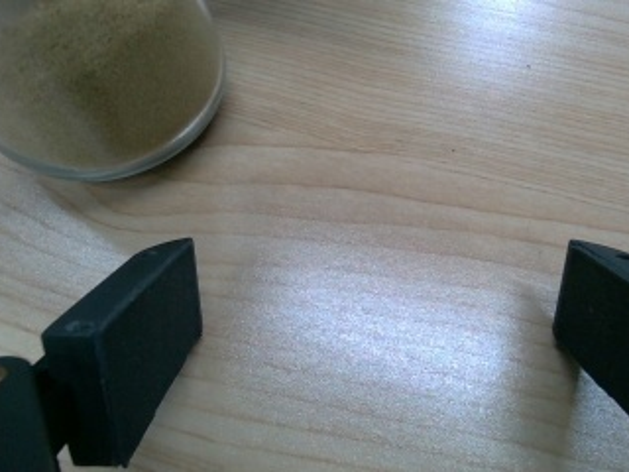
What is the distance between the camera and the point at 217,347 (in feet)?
0.33

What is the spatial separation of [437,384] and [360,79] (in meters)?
0.10

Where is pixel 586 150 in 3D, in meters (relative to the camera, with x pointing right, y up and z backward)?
(0.081, 0.026, -0.122)

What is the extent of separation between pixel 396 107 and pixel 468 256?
0.05m

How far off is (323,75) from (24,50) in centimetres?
8.2

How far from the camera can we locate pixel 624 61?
5.43 inches

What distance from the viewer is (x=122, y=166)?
11.2 centimetres

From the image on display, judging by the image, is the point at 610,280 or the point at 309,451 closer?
the point at 610,280

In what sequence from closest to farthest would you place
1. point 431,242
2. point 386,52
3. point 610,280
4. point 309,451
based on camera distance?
point 610,280 < point 309,451 < point 431,242 < point 386,52

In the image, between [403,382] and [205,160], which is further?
[205,160]

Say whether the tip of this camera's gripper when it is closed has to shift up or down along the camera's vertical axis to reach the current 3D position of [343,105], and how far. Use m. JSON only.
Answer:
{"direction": "up", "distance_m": 0.048}

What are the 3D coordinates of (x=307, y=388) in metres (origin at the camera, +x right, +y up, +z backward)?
(-0.001, -0.034, -0.096)

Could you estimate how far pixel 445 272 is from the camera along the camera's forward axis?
4.22 inches

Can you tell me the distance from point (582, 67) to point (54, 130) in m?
0.16

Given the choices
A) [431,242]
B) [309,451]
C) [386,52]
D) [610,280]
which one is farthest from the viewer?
[386,52]

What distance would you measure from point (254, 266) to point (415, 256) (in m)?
0.04

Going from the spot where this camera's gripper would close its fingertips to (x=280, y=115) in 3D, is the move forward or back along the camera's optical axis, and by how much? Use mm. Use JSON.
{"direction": "forward", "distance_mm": 22}

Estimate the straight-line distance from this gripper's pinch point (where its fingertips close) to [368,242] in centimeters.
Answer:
0.5

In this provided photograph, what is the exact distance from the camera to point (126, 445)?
0.06 meters

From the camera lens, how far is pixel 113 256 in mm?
114

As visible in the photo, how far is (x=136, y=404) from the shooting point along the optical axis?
6.5 centimetres

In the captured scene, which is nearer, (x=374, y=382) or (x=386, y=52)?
(x=374, y=382)

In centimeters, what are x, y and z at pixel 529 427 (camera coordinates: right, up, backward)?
(4.7, -4.2, -9.0)

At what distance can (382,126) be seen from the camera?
0.13 m

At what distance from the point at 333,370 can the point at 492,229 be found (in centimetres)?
5.6

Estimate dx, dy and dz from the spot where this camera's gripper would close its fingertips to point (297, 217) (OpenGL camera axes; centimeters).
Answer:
(-2.0, 1.1, -0.5)

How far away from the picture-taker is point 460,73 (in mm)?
139
